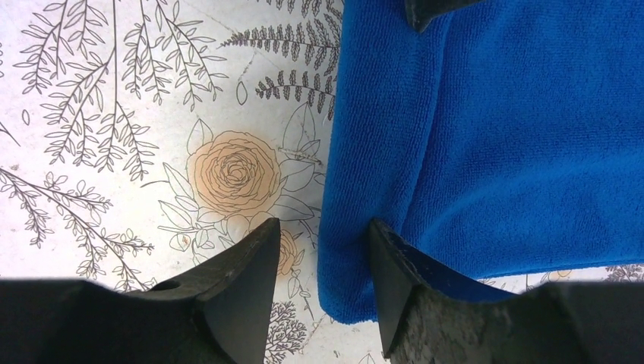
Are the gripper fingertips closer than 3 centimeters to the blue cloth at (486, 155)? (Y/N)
N

